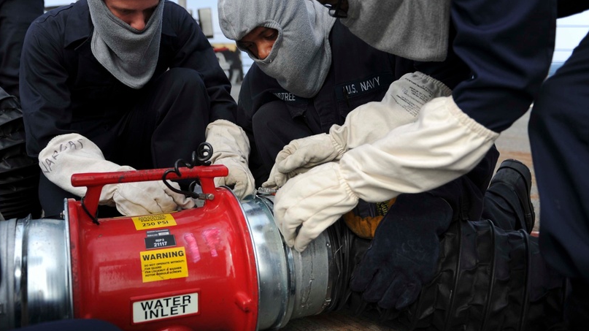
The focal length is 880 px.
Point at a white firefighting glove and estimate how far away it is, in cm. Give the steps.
Pixel: (384, 171)
Edges: (276, 219), (480, 125)
Apparent span = sqrt((480 - 276)^2 + (219 - 125)^2) = 225 px
True span: about 37.7 cm
Distance from the camera = focal length * true span / apparent span = 880 * 37.7 / 225 = 147.4 cm
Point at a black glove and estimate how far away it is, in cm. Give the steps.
Pixel: (403, 251)
Edges: (374, 301), (434, 197)
Apparent span = sqrt((434 - 374)^2 + (301 - 197)^2) = 120 px
True span: about 21.6 cm
Distance from the camera = focal length * true span / apparent span = 880 * 21.6 / 120 = 158.4 cm
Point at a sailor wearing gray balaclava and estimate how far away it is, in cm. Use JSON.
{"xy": [390, 17], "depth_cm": 158.3}
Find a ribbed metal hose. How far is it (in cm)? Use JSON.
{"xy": [6, 150], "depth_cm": 211.0}
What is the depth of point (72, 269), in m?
1.439
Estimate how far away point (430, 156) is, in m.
1.438
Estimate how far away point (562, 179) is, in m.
1.399
